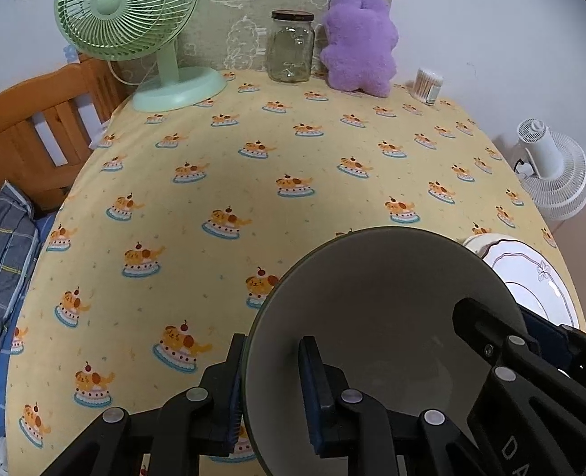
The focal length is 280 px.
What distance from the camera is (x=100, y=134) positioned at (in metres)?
0.458

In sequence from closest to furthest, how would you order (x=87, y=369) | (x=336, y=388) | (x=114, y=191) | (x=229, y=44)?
1. (x=336, y=388)
2. (x=87, y=369)
3. (x=114, y=191)
4. (x=229, y=44)

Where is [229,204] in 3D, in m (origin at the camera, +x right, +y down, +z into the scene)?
(-0.060, -0.032, 0.259)

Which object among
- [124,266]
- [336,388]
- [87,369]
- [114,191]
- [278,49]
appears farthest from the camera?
[278,49]

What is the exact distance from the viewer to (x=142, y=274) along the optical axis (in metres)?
0.207

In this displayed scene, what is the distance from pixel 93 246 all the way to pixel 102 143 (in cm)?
19.7

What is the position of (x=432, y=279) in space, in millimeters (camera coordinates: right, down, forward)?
(69, 19, 123)

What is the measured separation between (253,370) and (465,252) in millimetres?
106

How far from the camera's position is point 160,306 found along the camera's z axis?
0.192 meters

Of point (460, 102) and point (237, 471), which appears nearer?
point (237, 471)

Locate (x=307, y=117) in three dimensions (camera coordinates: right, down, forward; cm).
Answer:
(2.2, -17.4, 37.1)

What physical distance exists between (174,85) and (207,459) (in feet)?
1.659

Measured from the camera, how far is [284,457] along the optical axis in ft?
0.260

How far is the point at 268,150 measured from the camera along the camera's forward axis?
12.42 inches

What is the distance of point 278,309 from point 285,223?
0.498 ft

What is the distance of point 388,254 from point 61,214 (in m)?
0.326

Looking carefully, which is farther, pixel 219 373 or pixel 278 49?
pixel 278 49

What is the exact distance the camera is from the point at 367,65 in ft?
1.325

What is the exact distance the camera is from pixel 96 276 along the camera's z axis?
199 mm

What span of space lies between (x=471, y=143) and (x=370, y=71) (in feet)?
0.724

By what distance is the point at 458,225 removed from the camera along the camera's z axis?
276 mm

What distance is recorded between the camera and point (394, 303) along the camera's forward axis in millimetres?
132
